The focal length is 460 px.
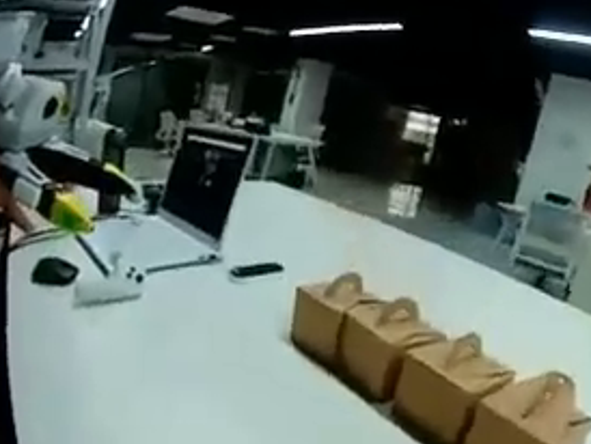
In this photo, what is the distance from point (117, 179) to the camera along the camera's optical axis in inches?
19.00

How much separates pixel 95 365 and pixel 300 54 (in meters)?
6.17

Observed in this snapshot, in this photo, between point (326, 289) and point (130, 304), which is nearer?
point (326, 289)

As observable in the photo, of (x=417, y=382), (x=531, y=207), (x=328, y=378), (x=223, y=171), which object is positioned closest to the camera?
(x=417, y=382)

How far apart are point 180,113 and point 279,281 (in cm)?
589.8

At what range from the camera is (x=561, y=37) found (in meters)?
3.50

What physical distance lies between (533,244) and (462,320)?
2.74 m

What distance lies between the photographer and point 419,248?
1.30 meters

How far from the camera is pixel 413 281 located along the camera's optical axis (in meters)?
1.00

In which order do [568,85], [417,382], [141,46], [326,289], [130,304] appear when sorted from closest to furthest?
[417,382] → [326,289] → [130,304] → [568,85] → [141,46]

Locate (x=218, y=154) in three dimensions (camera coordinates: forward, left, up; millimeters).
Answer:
(1013, 177, 155)

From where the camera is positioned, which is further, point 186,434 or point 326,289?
point 326,289

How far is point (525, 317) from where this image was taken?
86.4cm

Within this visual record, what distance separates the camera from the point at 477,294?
3.180 ft

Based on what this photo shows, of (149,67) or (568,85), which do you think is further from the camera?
(149,67)

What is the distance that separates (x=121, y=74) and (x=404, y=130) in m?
4.03

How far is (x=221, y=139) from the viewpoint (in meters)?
1.02

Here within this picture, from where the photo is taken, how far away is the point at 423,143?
210.96 inches

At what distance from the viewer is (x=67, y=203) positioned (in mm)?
383

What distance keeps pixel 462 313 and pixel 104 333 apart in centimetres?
65.6

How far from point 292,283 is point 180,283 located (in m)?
0.22

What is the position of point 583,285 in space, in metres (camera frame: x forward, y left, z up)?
(2.745, -2.029, -0.396)

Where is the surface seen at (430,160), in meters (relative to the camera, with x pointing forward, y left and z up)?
(5.343, -1.587, 0.775)
